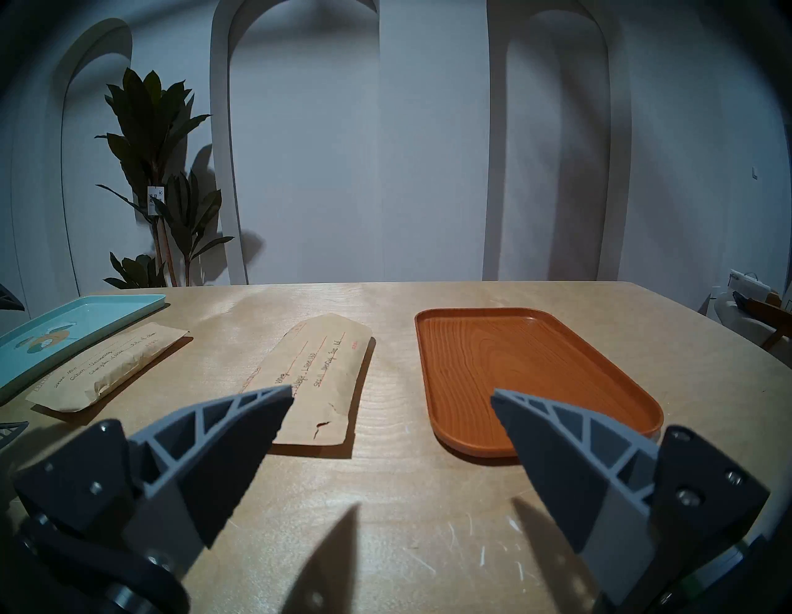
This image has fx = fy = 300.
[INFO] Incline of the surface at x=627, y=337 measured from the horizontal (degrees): 0
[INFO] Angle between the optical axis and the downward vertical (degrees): 70
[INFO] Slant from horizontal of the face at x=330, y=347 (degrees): 6
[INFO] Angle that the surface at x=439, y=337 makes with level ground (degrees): 1
